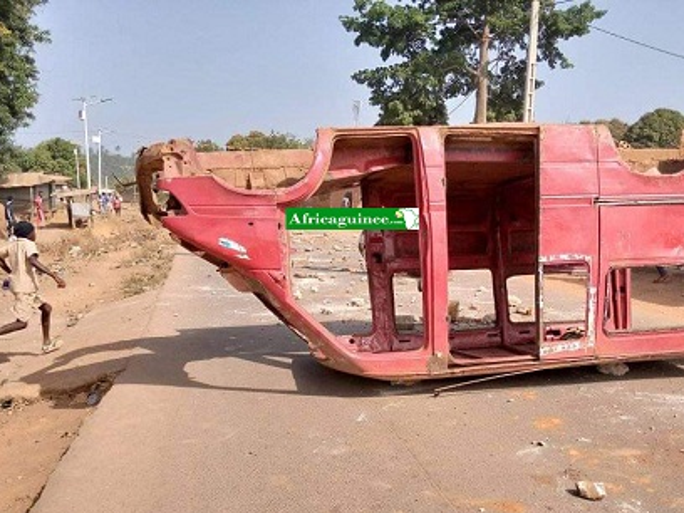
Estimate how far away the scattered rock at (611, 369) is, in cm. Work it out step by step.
Endpoints: (597, 370), (629, 368)
True size ≈ 27.1 cm
Size in pixels = √((629 − 597)² + (370 − 368)²) = 32 px
Focal length ≈ 700 px
Depth = focal length × true size ÷ size in pixels = 700 × 27.1 ÷ 32 = 592.8 cm
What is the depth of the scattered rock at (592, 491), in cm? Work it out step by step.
Endpoints: (575, 488), (606, 493)
True size ≈ 16.0 cm
Size in pixels = √((606 − 575)² + (493 − 488)²) = 31 px
Depth = focal length × true size ÷ size in pixels = 700 × 16.0 ÷ 31 = 361.3 cm
